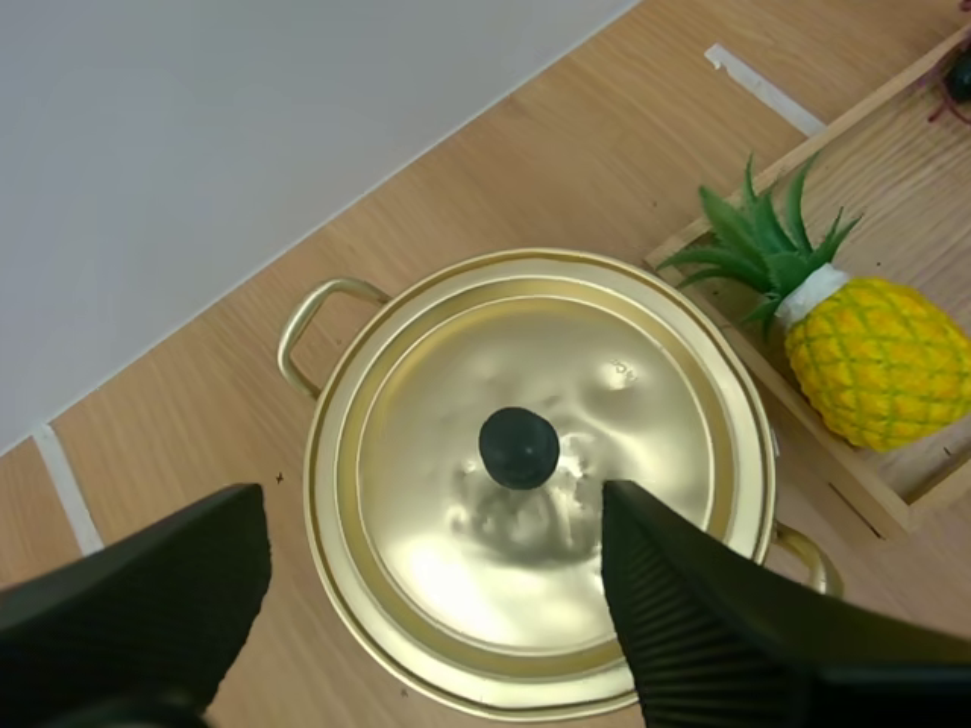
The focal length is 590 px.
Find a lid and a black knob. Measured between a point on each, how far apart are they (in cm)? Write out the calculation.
Lid: pixel (463, 577), depth ≈ 20.7 cm
Black knob: pixel (518, 440), depth ≈ 18.8 cm
Difference across the image ≈ 5.4 cm
Depth difference = 20.7 - 18.8 = 1.9 cm
Straight-line distance = √(difference across the image² + depth difference²) = √(5.4² + 1.9²) = 5.7 cm
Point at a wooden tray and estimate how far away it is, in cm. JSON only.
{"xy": [898, 167], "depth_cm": 29.4}
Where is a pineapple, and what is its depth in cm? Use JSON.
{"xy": [877, 357], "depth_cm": 21.3}
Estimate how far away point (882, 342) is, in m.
0.214
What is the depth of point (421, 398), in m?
0.231
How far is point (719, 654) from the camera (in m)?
0.066
